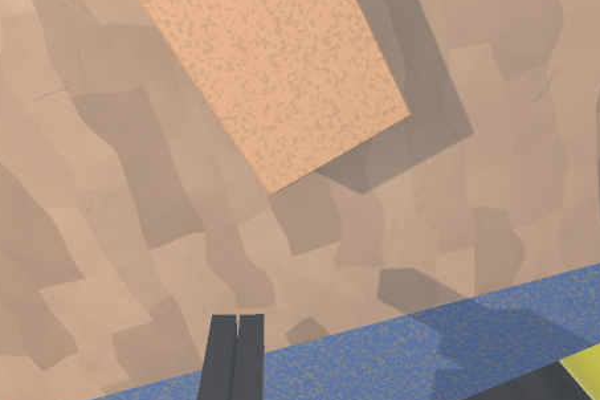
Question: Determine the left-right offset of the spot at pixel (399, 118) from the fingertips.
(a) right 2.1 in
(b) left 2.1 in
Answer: (a) right 2.1 in

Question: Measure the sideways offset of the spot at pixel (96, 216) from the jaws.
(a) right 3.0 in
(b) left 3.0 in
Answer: (b) left 3.0 in

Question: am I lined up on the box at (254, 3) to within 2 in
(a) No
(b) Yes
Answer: (a) No

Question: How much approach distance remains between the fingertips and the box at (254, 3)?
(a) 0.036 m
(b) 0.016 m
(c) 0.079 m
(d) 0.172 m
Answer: (a) 0.036 m

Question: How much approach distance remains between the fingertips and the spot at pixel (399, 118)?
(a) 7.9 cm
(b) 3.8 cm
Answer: (b) 3.8 cm

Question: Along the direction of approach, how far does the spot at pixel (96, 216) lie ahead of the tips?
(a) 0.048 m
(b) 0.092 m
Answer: (b) 0.092 m

